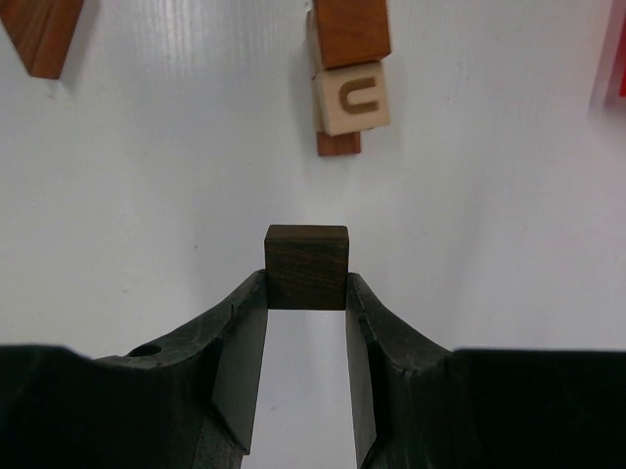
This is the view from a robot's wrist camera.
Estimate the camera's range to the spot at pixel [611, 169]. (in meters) The spot at pixel [611, 169] sits about 0.291 m away.
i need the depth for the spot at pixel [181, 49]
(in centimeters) Its depth is about 24.7 cm.
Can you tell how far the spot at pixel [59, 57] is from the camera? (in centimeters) The camera is 23.7 cm from the spot at pixel [59, 57].
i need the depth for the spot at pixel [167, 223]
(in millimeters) I'd say 284 mm.
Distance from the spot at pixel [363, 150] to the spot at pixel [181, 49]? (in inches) It comes to 5.4 in.
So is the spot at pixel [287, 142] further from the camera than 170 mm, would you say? yes
